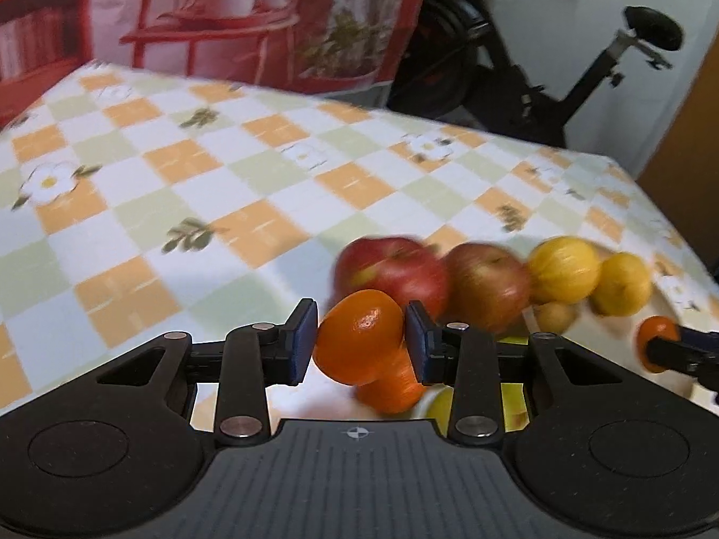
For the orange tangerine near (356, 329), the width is 3 centimetres.
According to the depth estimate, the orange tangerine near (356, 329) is 14 centimetres from the camera.
